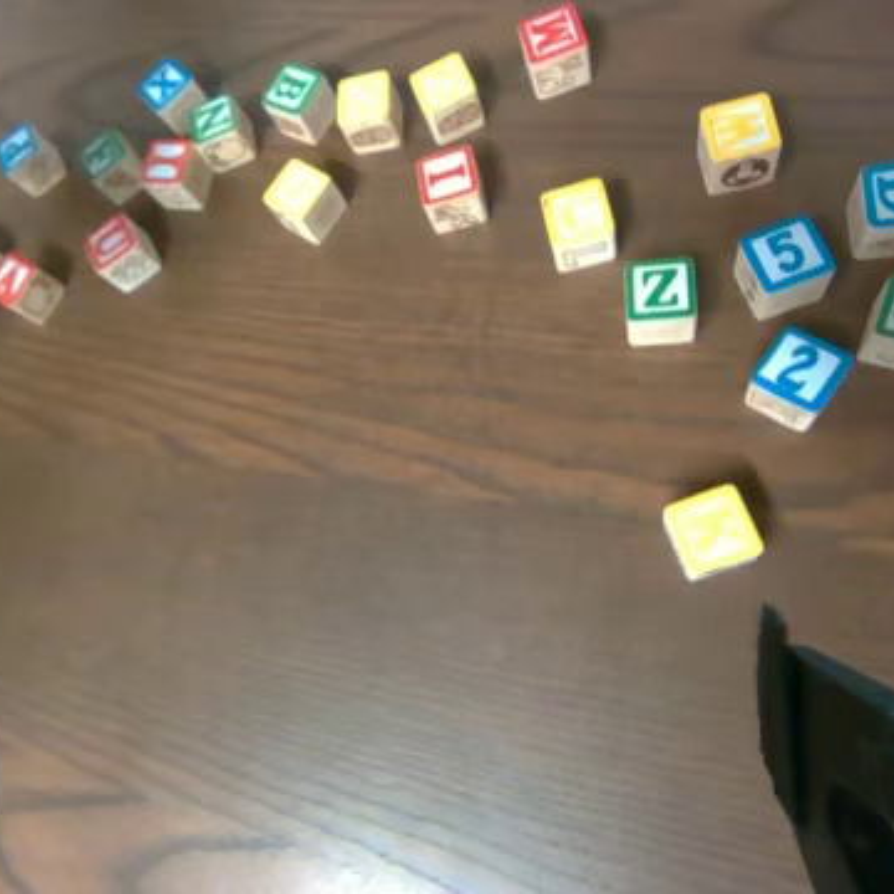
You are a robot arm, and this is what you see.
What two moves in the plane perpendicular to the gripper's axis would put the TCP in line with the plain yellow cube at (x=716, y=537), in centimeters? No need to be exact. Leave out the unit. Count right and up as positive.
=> (15, -10)
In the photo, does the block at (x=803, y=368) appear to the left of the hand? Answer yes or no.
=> no
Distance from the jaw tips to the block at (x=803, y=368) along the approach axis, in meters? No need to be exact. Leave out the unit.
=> 0.25
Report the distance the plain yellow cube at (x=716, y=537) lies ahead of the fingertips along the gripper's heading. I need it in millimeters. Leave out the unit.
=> 213
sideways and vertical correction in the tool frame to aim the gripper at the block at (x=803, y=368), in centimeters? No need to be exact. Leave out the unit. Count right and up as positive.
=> (19, -4)
